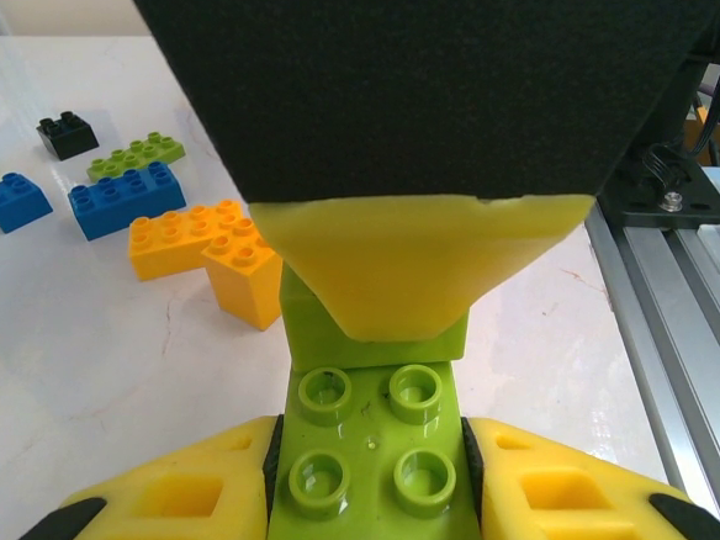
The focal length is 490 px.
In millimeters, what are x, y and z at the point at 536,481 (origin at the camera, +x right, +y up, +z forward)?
(26, -30, 69)

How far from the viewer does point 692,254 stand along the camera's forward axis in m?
0.268

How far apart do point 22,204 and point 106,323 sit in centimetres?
12.8

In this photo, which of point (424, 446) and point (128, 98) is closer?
point (424, 446)

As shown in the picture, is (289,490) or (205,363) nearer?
(289,490)

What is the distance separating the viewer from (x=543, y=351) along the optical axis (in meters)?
0.224

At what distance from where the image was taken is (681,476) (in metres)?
0.179

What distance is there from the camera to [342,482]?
0.238ft

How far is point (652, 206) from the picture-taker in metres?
0.288

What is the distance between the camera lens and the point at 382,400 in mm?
88

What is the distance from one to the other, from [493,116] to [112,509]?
2.53 inches

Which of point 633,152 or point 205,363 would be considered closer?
point 205,363

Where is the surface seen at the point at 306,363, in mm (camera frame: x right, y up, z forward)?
(-10, -18, 93)

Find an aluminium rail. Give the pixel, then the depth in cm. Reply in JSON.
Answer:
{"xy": [689, 318], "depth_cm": 23.5}

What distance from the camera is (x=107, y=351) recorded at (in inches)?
9.33

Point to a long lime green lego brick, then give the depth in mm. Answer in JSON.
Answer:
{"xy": [371, 471], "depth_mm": 77}

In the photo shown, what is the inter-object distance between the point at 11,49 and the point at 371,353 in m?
0.719

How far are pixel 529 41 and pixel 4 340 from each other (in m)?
0.289

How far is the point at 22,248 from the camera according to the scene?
0.992 feet
